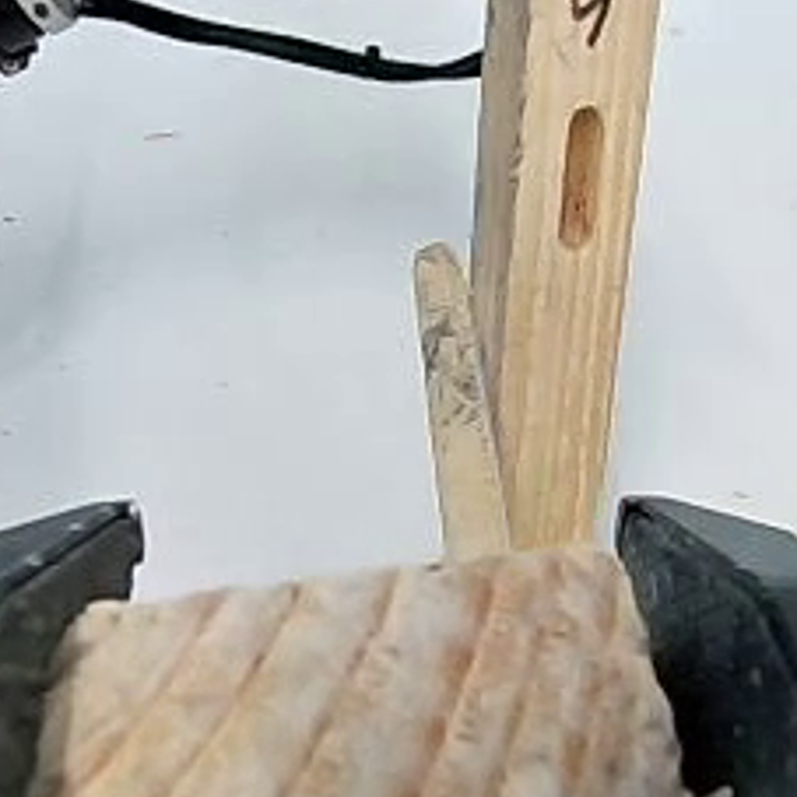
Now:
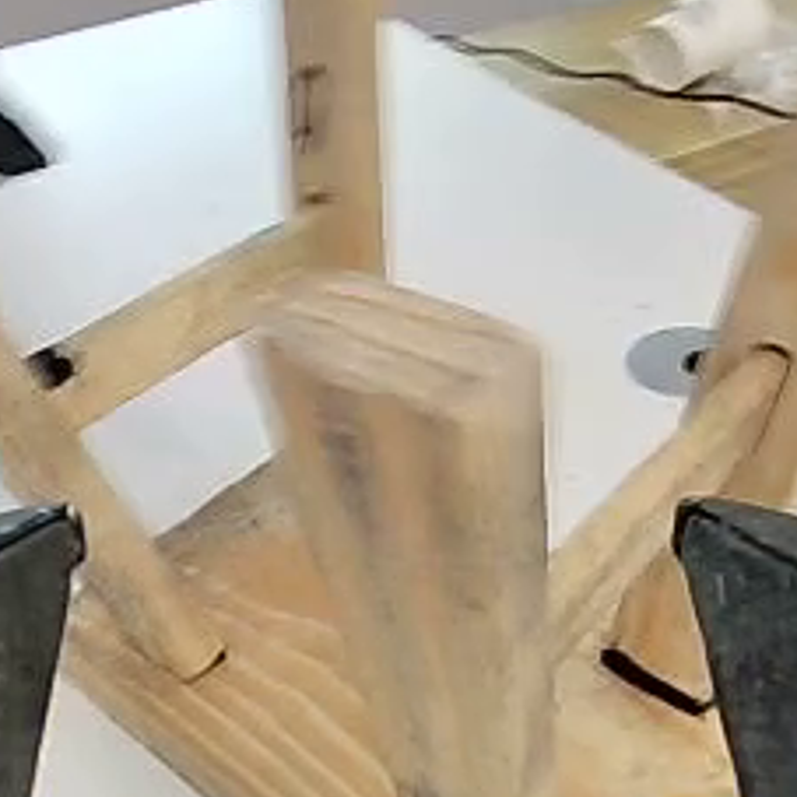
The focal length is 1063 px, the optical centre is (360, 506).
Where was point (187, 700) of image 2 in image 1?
hidden
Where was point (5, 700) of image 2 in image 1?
on the gripper
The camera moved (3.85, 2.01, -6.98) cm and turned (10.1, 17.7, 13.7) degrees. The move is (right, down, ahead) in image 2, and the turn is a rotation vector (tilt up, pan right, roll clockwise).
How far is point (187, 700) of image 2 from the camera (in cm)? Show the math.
In image 1: hidden, so can't triangulate
Estimated depth ≈ 33.1 cm
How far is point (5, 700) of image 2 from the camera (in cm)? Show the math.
In image 1: it moves with the camera, so can't triangulate
Estimated depth ≈ 8.2 cm
